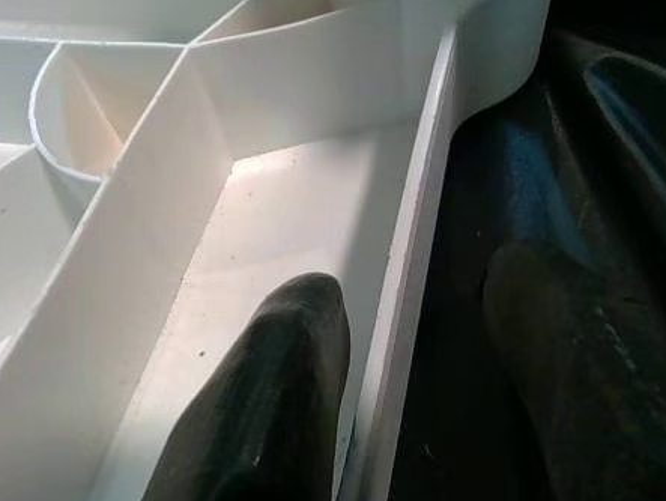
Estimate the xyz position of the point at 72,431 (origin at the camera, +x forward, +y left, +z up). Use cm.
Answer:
(11.3, 4.6, -3.2)

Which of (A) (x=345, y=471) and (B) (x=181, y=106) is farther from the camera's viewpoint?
(B) (x=181, y=106)

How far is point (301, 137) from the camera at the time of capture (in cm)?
16.1

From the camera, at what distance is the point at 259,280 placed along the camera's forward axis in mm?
142

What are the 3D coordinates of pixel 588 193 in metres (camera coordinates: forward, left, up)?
(0.128, -0.054, 0.012)

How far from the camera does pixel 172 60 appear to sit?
0.148m

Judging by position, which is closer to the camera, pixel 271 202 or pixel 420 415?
pixel 420 415

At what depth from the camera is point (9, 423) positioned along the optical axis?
3.89 inches

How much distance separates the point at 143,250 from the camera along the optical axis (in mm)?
132

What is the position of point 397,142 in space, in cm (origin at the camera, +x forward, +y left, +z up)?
(15.4, -1.6, 2.7)

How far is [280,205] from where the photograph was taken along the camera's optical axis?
0.155 m

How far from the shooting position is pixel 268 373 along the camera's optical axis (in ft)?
0.227

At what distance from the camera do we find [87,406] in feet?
0.383

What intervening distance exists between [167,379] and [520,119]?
0.328 ft

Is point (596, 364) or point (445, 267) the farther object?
point (445, 267)

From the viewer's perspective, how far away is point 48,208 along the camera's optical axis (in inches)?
5.75

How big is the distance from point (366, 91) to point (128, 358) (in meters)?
0.082

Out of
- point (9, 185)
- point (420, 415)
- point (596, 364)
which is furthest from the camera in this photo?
point (9, 185)

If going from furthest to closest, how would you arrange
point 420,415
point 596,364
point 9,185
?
1. point 9,185
2. point 420,415
3. point 596,364

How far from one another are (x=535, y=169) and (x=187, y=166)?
8.1cm

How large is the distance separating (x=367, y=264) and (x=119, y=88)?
78 millimetres

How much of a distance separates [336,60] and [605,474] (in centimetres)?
10.9

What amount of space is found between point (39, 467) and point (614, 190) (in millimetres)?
120
